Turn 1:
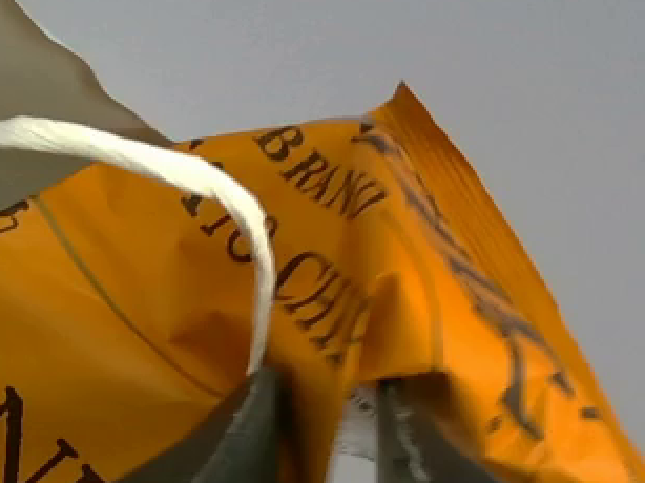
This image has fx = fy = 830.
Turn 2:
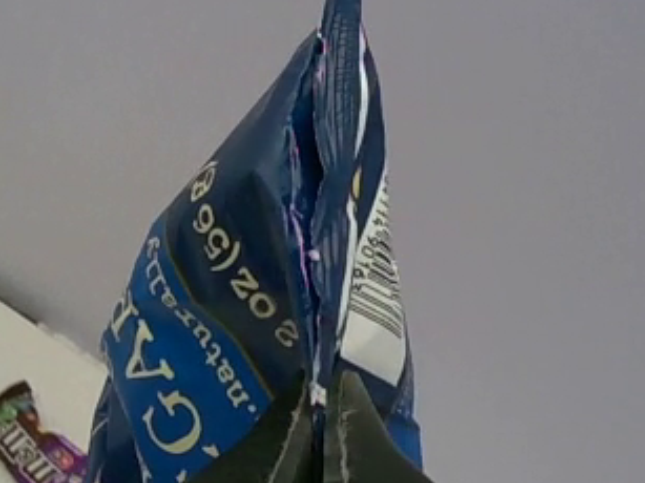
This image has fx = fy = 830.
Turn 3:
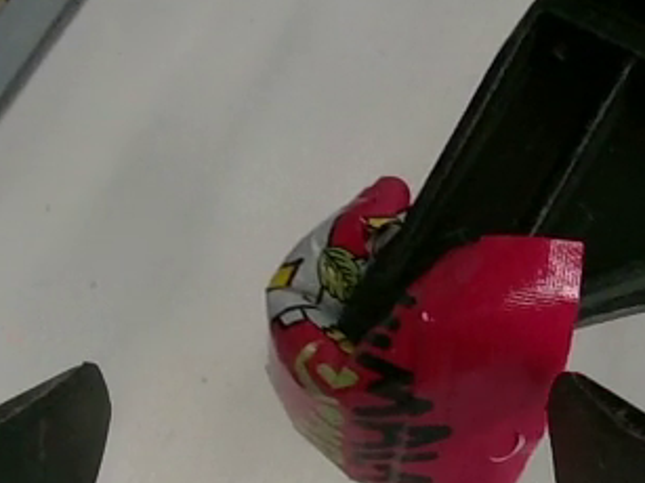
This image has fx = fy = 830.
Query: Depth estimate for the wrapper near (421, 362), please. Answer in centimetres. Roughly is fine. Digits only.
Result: 15
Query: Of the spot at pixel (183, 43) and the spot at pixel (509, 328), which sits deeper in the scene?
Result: spot at pixel (183, 43)
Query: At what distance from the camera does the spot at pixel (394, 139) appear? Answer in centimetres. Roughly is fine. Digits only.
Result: 44
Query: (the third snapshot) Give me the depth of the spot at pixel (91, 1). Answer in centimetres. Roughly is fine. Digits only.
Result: 39
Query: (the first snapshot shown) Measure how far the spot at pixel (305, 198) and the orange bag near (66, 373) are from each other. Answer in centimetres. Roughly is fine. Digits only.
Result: 5
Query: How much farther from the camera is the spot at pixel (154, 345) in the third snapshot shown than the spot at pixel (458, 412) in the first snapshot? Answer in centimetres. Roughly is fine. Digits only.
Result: 25
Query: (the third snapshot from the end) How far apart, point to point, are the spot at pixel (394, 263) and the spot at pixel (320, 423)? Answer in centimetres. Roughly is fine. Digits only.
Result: 3
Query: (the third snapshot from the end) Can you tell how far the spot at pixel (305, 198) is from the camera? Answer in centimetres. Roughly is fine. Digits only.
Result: 15
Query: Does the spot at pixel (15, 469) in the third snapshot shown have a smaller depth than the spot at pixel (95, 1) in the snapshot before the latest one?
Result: Yes.
